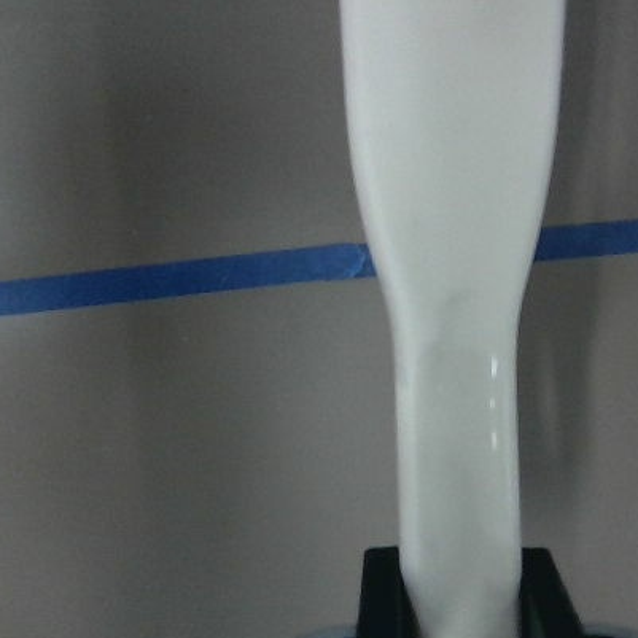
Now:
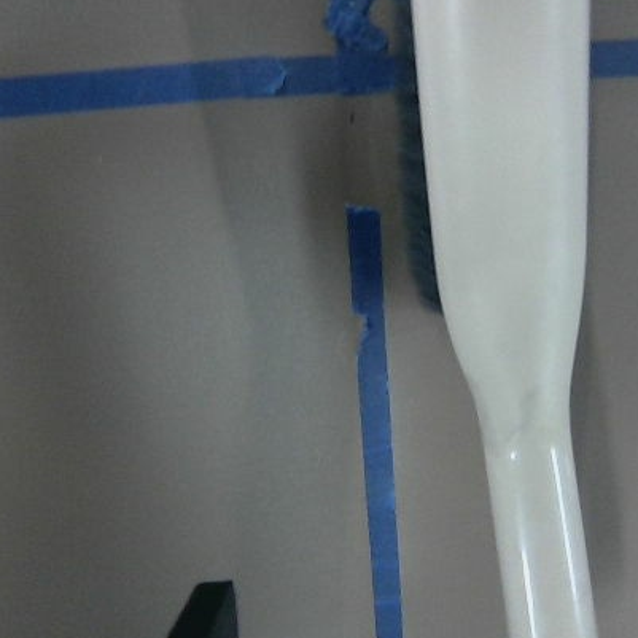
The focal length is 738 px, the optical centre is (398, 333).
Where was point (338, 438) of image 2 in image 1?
hidden
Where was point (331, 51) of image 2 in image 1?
hidden
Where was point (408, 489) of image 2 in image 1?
hidden
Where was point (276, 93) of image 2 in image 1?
moved
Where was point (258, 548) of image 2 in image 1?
out of view
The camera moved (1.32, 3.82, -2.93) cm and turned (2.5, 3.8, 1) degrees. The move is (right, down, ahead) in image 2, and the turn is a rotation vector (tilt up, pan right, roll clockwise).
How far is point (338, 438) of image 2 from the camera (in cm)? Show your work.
Same point in image 1: hidden, so can't triangulate
Depth by eye ~ 26.6 cm
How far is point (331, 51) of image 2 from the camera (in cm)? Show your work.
Same point in image 1: hidden, so can't triangulate
Depth by eye ~ 22.0 cm
